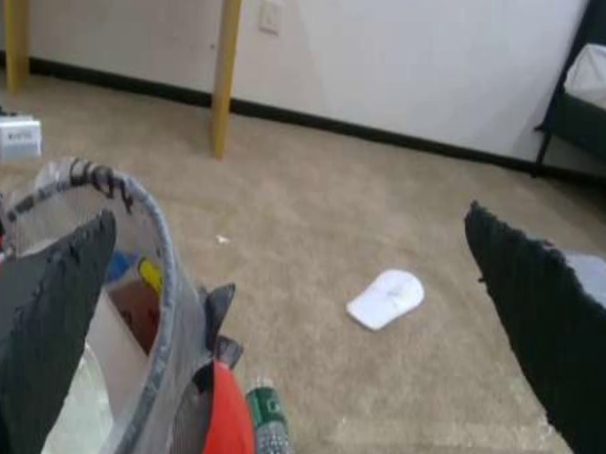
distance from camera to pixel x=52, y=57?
About 164.8 centimetres.

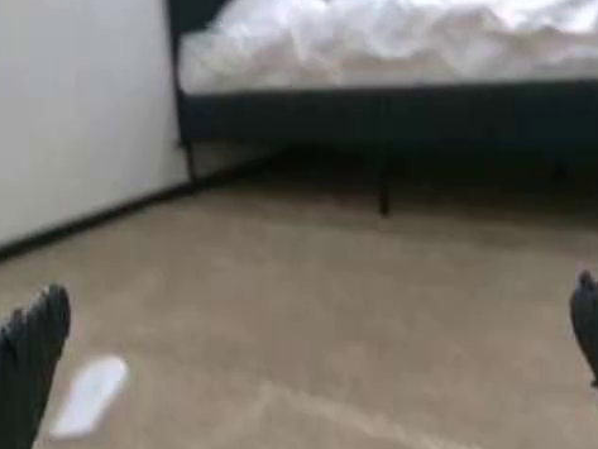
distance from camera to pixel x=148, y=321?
About 153.2 centimetres.

